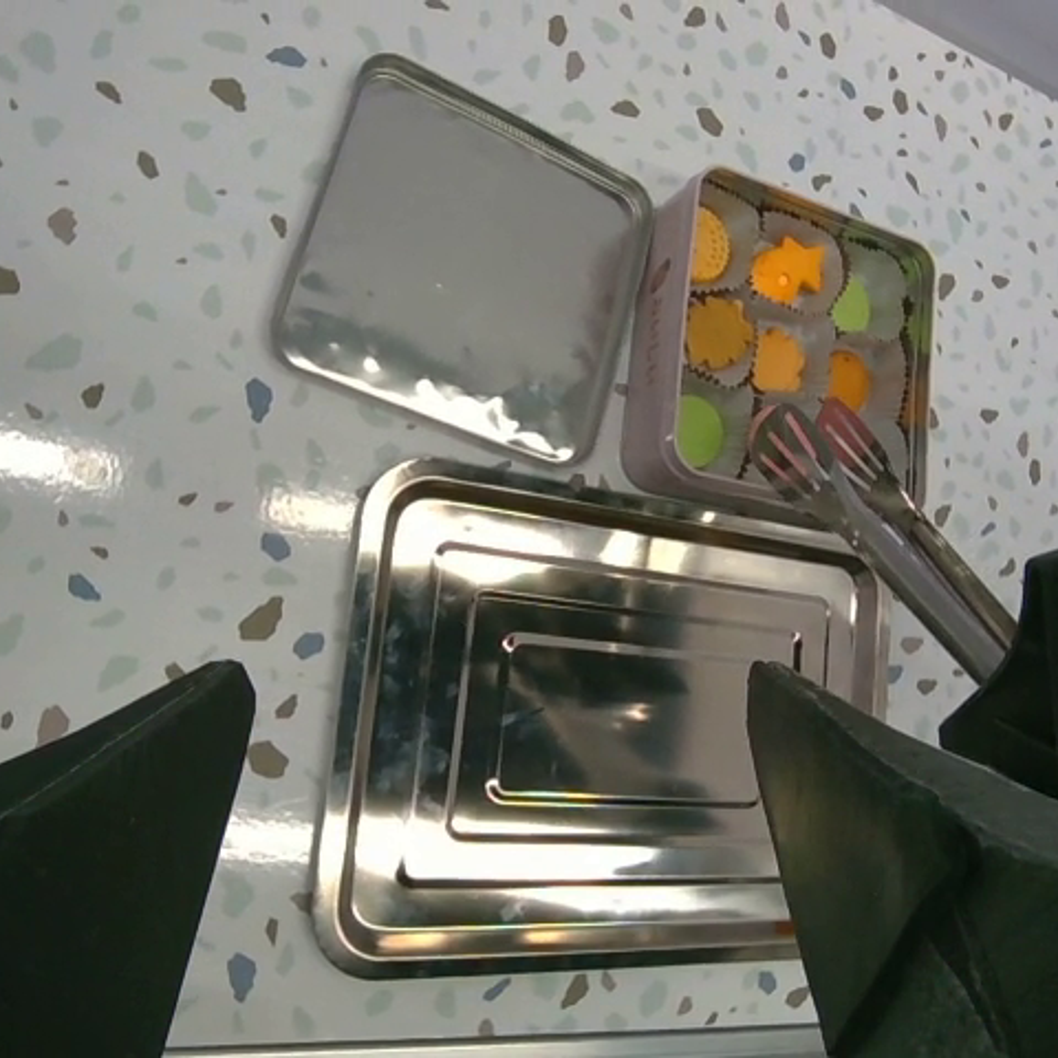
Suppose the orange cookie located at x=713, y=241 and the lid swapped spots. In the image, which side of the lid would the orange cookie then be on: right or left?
left
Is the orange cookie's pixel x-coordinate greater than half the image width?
yes
